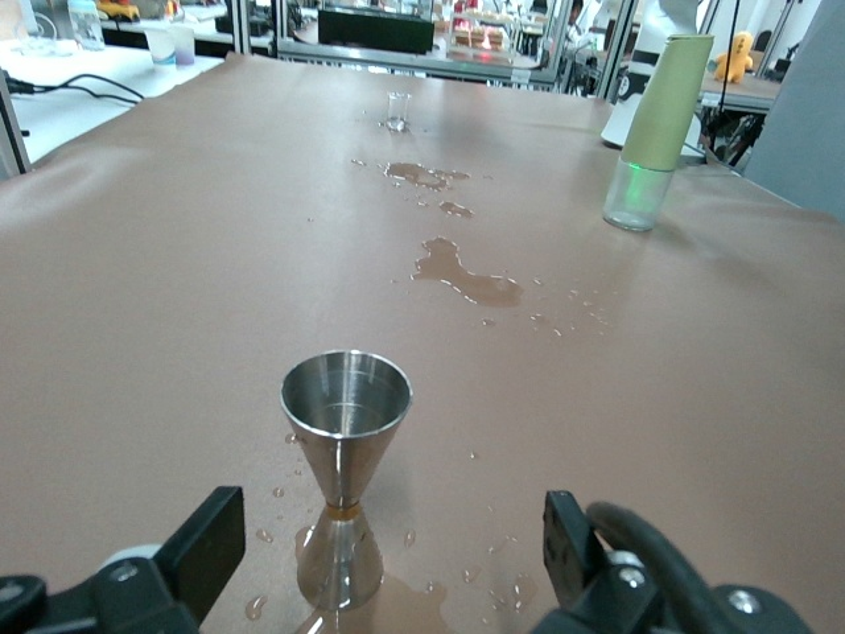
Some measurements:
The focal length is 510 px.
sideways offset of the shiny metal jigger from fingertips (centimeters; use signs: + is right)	-1.9
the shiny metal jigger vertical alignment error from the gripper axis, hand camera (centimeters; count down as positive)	-0.8
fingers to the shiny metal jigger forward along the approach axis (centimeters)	2.0
